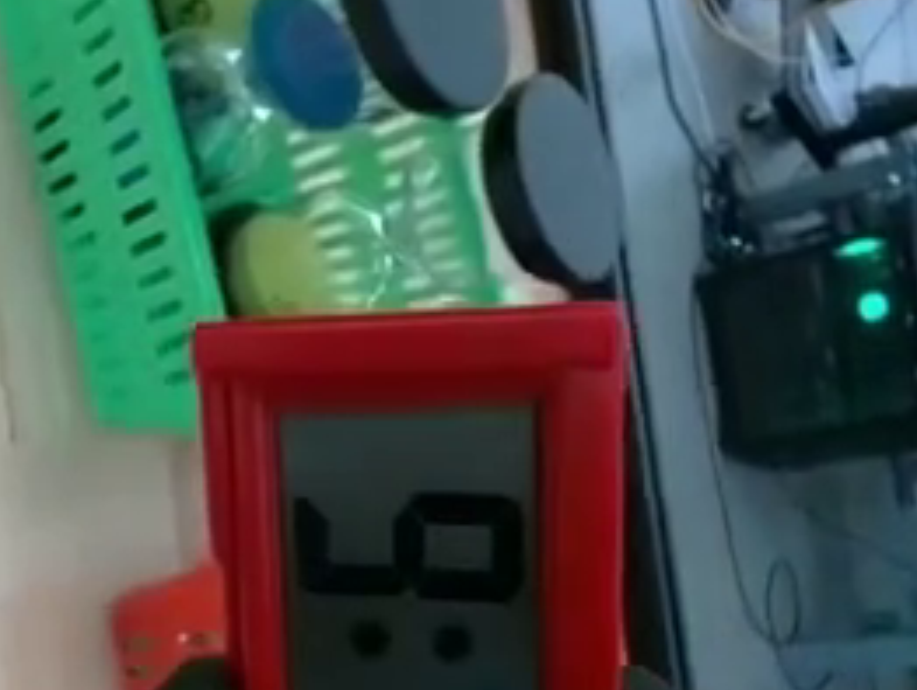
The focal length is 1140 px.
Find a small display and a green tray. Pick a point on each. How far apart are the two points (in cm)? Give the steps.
Small display: at (404, 492), depth ≈ 9.3 cm
Green tray: at (117, 131), depth ≈ 23.3 cm
Offset in the image plane ≈ 9.0 cm
Depth offset = 23.3 - 9.3 = 14.0 cm
Distance = √(offset in the image plane² + depth offset²) = √(9.0² + 14.0²) = 16.6 cm
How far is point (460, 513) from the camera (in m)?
0.093
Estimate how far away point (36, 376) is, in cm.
26.0
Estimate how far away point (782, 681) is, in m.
2.848
